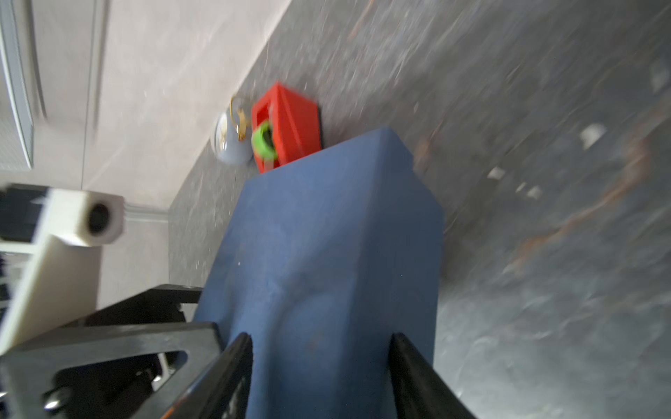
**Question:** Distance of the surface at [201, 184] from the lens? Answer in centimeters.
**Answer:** about 61.3 cm

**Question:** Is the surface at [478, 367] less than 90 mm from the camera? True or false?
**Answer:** false

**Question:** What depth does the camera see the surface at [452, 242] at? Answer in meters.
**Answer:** about 0.181 m

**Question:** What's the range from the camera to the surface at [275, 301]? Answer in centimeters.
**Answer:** about 10.7 cm

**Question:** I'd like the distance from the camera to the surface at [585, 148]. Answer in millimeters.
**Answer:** about 137 mm

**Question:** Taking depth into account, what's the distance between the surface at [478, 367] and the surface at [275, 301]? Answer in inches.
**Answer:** about 6.1 in

